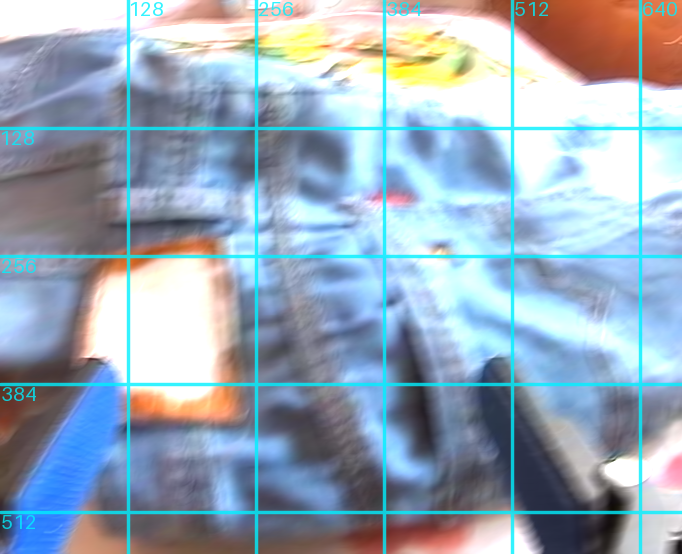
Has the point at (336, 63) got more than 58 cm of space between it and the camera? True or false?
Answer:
true
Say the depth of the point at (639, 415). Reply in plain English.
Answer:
From the viewpoint of this photo, the point at (639, 415) is 17.9 cm away.
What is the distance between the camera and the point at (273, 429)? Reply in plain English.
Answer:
Relative to the camera, the point at (273, 429) sits at a depth of 15.7 cm.
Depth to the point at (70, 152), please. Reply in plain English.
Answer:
The point at (70, 152) has a depth from the camera of 23.5 cm.
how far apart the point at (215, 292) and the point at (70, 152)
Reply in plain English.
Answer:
The Euclidean distance from the point at (215, 292) to the point at (70, 152) measures 12.6 cm.
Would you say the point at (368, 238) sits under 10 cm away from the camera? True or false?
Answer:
false
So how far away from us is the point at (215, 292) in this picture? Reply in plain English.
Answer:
The camera sees the point at (215, 292) at a depth of 18.1 cm.
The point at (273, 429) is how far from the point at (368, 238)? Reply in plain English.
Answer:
The distance separating the point at (368, 238) and the point at (273, 429) is roughly 8.5 cm.
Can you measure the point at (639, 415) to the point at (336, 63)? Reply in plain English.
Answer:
distance from the point at (639, 415) to the point at (336, 63) is roughly 107.6 cm
